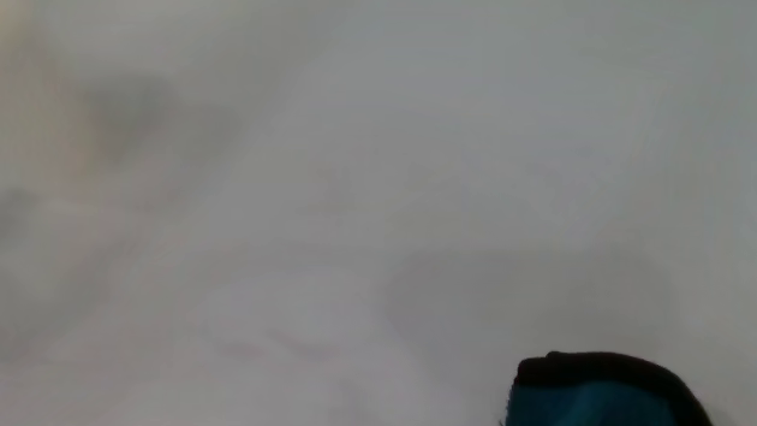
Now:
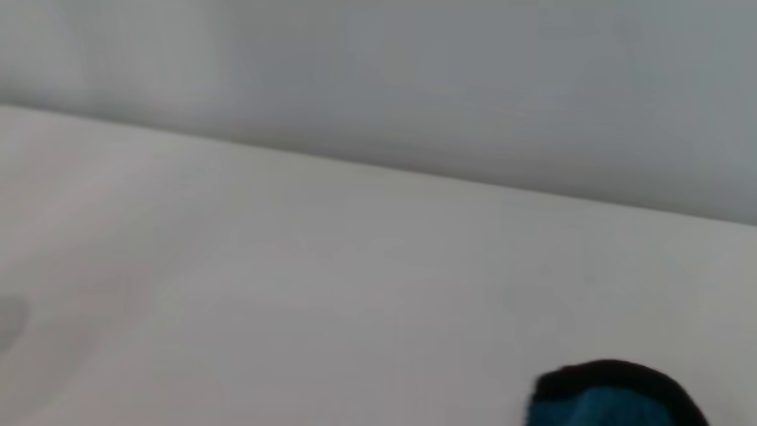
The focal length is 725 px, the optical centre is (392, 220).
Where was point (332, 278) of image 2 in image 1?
[508, 93]
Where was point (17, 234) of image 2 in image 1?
[191, 23]
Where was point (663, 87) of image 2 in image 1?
out of view
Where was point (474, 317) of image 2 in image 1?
[660, 145]
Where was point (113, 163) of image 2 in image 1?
out of view
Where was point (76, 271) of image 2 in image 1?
[252, 66]
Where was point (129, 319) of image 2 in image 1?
[307, 120]
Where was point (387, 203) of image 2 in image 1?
[569, 12]
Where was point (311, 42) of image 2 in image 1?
out of view
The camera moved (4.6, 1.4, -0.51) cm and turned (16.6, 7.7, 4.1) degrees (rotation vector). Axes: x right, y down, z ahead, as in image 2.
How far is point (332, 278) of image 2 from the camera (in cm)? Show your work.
Match in image 1: (508, 93)
Lens distortion: small
Corrected for the turn = (508, 93) rotated by (-16.6, -7.7, -4.1) degrees = (407, 301)
Shift in x = 407 - 332 = 75 px
Pixels from centre = 407 - 392 = 15 px
Depth = (focal length * move right - pixels from centre * move ahead) / shift = (725 * 4.6 - 15 * (-0.51)) / 75 = (3335 - (-7.65)) / 75 = 3342.65 / 75 = 44.6 cm
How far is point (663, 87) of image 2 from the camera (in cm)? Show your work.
Match in image 1: out of view, so can't triangulate
Depth ~ 43.8 cm
